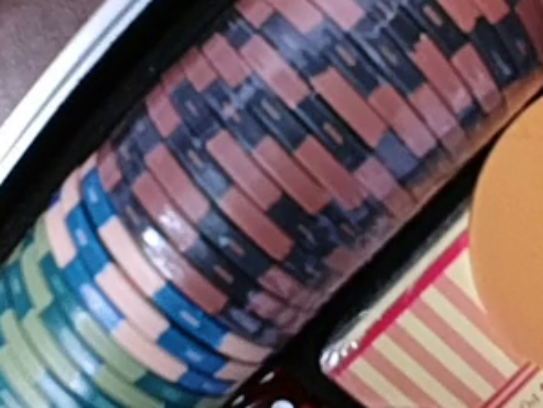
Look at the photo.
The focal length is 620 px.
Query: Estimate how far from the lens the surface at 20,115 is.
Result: 83 mm
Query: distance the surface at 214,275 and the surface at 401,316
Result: 32 mm
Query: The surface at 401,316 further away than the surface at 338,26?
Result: Yes
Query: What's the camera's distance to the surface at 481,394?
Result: 88 mm
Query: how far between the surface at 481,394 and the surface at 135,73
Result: 71 mm
